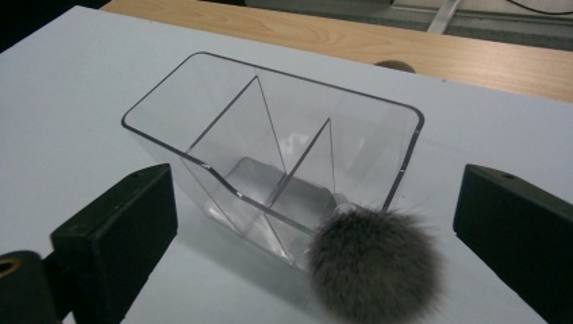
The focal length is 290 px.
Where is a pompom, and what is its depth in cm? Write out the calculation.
Location: (375, 265)
Opposite edges: (308, 265), (437, 265)
Span in pixels = 437 − 308 = 129 px
Actual span ≈ 2.5 cm
Depth = focal length × actual span / span in pixels = 290 × 2.5 / 129 = 5.6 cm
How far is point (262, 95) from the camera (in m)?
0.164
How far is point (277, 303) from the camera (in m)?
0.178
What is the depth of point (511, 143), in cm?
21.3
